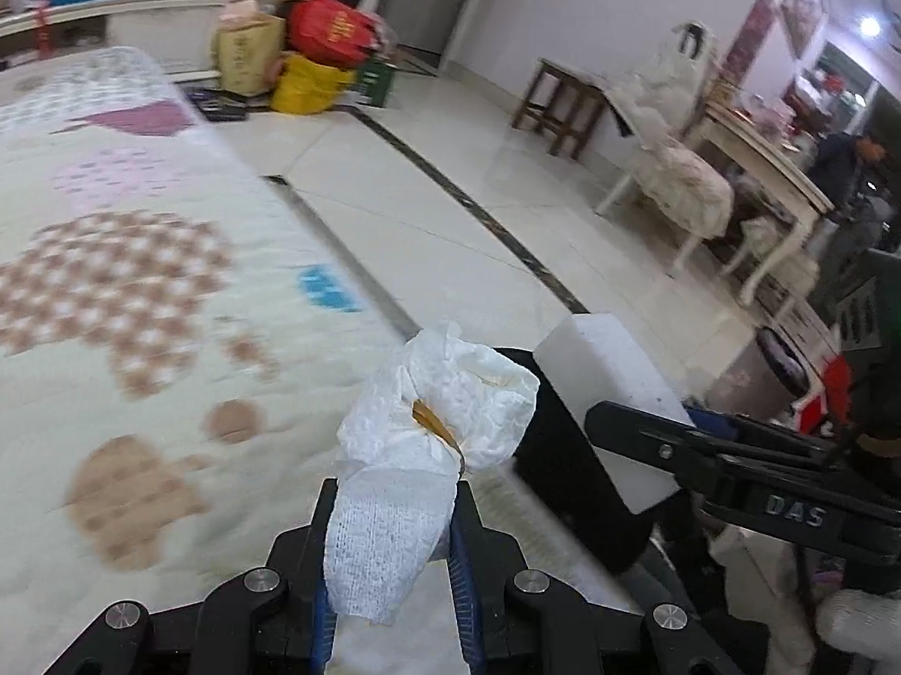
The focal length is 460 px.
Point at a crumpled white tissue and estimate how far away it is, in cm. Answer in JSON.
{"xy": [439, 413], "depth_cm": 11.3}
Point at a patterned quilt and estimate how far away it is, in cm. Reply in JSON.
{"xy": [64, 316], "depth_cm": 16.8}
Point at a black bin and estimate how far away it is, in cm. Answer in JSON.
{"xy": [581, 473], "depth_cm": 18.2}
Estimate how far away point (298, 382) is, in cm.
18.8
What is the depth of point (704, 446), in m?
0.134
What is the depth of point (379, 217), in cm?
123.1
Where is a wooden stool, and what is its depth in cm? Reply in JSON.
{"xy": [559, 98], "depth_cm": 221.6}
